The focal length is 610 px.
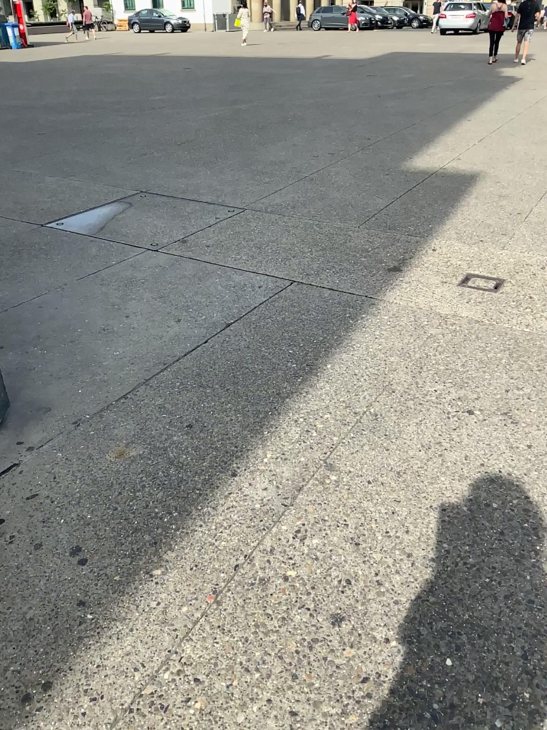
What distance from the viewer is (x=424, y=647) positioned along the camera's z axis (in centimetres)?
163

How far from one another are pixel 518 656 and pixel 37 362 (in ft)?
7.94

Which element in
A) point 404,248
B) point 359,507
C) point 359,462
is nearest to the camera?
point 359,507

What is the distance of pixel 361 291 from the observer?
3746 mm

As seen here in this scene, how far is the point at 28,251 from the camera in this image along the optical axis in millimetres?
4391

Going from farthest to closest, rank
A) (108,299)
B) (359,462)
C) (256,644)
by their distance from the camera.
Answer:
(108,299)
(359,462)
(256,644)

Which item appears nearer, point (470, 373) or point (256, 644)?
point (256, 644)

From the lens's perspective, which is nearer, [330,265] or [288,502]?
[288,502]

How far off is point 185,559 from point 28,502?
0.64 m

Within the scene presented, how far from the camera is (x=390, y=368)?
2.90m

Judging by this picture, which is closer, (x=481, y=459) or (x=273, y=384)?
(x=481, y=459)

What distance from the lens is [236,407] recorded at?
2.62m

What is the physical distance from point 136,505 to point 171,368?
37.1 inches

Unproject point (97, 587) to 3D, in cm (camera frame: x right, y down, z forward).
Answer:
(-52, 69, 181)

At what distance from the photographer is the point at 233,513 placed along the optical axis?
207 centimetres

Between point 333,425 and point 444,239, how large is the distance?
2.56 meters

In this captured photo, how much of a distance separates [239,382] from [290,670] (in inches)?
56.2

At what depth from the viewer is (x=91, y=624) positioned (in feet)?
5.58

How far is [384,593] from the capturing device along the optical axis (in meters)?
1.78

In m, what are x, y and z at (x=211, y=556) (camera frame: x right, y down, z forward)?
(-0.19, 0.62, 1.91)

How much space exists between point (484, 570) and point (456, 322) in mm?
1763

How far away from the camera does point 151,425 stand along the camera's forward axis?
252 centimetres

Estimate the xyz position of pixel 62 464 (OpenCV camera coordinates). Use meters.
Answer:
(-0.79, 0.41, 2.30)
